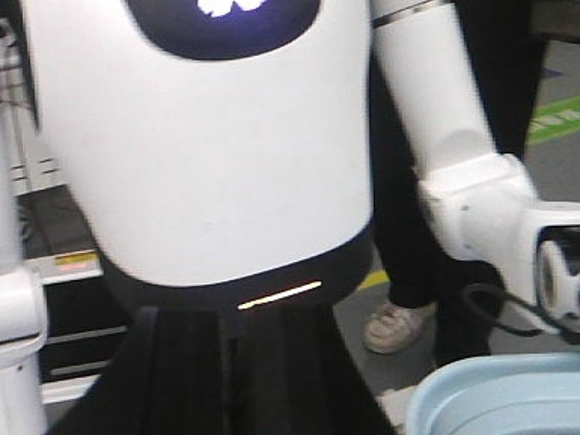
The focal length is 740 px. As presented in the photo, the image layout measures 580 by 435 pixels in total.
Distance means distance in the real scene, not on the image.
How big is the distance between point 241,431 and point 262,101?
1.703ft

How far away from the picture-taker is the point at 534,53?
127.9 centimetres

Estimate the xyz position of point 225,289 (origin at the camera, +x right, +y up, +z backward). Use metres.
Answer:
(-0.056, -0.062, -0.648)

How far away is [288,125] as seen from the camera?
616mm

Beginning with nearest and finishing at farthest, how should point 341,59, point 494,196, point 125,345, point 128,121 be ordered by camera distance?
point 125,345, point 128,121, point 341,59, point 494,196

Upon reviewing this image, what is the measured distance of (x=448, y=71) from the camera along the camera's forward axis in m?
0.74

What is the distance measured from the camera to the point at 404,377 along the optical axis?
188.4 centimetres

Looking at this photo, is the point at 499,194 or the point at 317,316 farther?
the point at 499,194

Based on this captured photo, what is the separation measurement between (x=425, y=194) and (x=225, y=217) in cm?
24.3

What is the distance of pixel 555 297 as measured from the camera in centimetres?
49.5

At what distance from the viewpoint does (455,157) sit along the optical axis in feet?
2.50

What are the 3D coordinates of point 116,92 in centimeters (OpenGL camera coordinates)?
(-13.5, 9.8, -56.8)

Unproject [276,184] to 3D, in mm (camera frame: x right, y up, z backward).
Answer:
(-11, 28, -630)

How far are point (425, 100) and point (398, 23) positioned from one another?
0.265 ft

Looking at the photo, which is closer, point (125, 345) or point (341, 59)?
point (125, 345)

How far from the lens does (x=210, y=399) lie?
3.81 inches

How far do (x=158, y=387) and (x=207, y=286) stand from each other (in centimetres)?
54.8

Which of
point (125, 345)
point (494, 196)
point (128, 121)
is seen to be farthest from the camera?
point (494, 196)

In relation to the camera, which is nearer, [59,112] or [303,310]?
[303,310]

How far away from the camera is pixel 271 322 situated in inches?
4.43

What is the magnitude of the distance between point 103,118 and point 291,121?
0.507ft

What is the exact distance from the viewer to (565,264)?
1.598 feet

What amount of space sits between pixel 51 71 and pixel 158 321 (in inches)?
20.26
